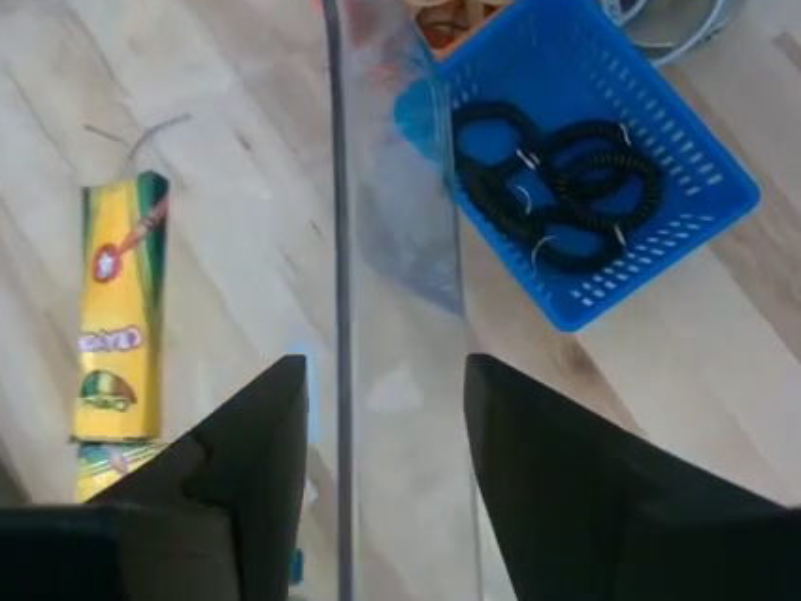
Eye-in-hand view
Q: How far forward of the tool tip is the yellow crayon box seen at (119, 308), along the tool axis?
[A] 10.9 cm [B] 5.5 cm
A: A
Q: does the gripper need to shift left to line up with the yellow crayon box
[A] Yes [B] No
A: A
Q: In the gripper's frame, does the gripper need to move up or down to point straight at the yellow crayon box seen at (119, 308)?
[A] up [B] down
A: B
